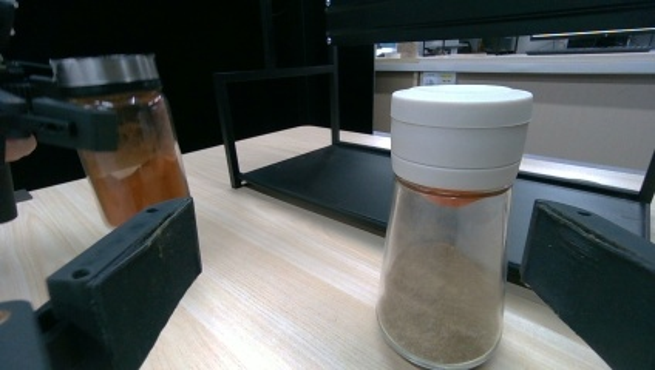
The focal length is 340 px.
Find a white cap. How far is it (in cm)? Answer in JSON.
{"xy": [458, 122], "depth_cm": 13.3}
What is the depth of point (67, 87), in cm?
21.1
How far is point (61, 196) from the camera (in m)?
0.418
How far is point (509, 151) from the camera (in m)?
0.138
